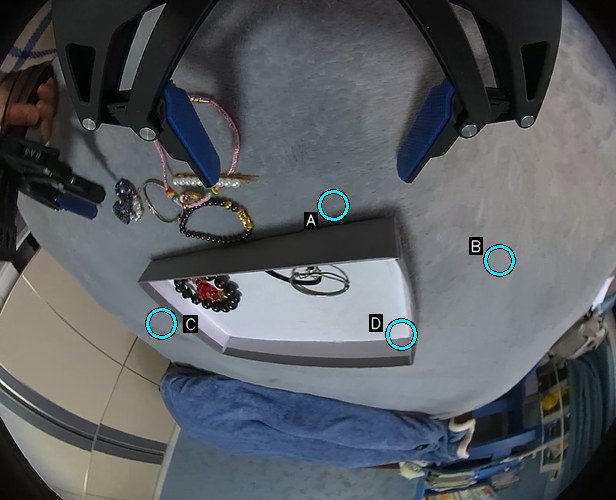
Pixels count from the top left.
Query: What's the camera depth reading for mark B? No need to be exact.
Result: 144 millimetres
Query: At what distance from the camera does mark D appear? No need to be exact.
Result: 249 millimetres
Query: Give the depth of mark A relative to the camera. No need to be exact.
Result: 149 millimetres
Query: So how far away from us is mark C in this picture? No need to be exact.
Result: 485 millimetres
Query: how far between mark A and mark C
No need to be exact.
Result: 552 millimetres
